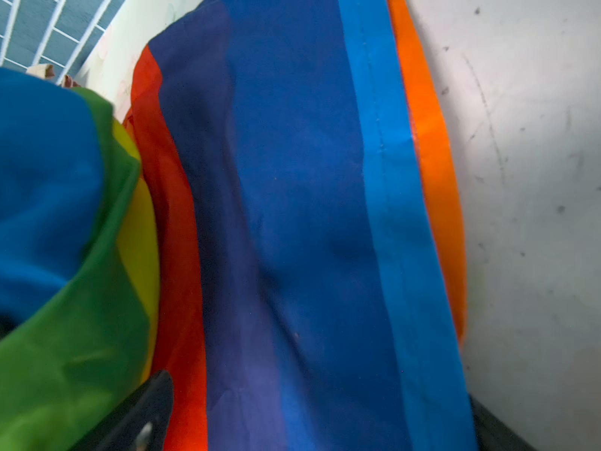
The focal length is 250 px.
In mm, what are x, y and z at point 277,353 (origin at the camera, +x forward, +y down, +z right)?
(118, 57, -11)

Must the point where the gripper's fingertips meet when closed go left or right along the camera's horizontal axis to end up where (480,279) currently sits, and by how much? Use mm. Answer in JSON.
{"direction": "right", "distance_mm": 68}

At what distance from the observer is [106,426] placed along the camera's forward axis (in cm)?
6.1

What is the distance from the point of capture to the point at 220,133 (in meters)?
0.140

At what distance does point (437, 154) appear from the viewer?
97 millimetres

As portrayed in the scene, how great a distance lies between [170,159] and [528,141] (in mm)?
178

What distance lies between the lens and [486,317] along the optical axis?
8.9 centimetres

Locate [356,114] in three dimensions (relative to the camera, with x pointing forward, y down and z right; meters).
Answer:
(0.106, -0.042, 0.023)

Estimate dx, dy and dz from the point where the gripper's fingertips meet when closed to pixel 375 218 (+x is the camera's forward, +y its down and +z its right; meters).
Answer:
(0.006, -0.056, 0.033)

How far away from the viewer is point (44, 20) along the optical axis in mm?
414

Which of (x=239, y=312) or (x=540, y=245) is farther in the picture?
(x=239, y=312)

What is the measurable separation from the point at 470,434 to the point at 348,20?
145 millimetres

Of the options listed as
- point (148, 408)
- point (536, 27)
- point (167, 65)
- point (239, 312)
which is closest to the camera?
point (148, 408)

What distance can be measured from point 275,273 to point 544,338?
0.096m

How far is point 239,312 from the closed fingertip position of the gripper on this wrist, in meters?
0.049

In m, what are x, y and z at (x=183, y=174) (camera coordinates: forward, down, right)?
(0.158, -0.030, -0.073)

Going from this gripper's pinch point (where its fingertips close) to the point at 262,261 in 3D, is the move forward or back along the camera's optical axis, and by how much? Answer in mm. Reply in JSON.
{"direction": "forward", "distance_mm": 28}

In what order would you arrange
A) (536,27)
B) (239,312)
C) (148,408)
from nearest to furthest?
(148,408)
(536,27)
(239,312)

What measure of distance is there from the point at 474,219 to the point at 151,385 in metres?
0.122

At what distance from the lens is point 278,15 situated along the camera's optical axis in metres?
0.127

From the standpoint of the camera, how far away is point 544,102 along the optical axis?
0.089 m

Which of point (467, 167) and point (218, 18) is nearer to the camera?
point (467, 167)

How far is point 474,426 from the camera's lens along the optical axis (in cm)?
6.8

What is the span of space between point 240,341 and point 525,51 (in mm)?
162

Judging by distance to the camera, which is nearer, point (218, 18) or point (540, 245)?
point (540, 245)

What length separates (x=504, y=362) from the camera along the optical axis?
0.279 feet

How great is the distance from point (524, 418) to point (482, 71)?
11.3 centimetres
